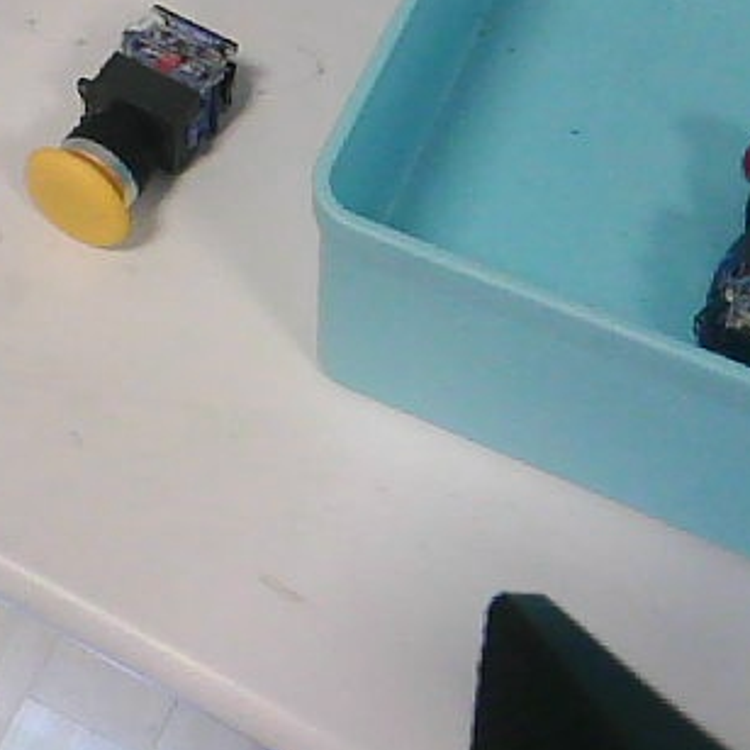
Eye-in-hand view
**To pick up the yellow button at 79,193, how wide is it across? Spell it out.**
four centimetres

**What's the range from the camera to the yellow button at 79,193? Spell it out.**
thirty-seven centimetres

